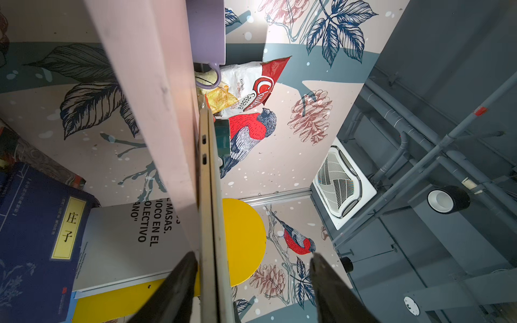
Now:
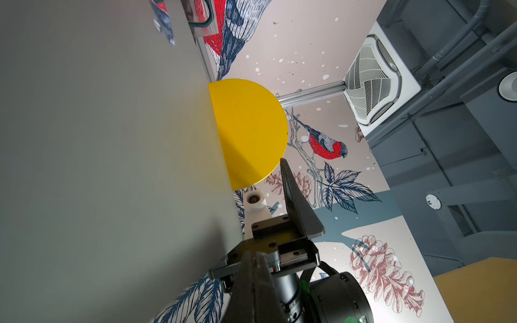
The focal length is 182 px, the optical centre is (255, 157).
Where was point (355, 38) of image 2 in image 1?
[314, 163]
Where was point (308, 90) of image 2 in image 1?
[284, 192]
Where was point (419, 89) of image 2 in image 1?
[375, 192]
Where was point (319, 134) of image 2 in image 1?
[292, 230]
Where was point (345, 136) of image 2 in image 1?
[313, 233]
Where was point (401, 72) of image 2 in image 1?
[360, 176]
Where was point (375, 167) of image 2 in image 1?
[338, 264]
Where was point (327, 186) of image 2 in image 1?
[299, 282]
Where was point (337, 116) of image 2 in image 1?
[306, 215]
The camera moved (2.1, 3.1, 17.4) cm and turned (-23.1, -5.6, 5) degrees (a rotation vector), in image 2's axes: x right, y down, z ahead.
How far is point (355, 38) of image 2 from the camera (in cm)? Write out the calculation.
Same point in image 1: (314, 163)
Lens distortion: small, but non-square pixels can throw off triangulation
Depth by eye ≈ 59.0 cm
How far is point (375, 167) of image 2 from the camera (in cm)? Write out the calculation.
Same point in image 1: (338, 264)
Lens distortion: small, but non-square pixels can throw off triangulation
Depth by eye ≈ 67.8 cm
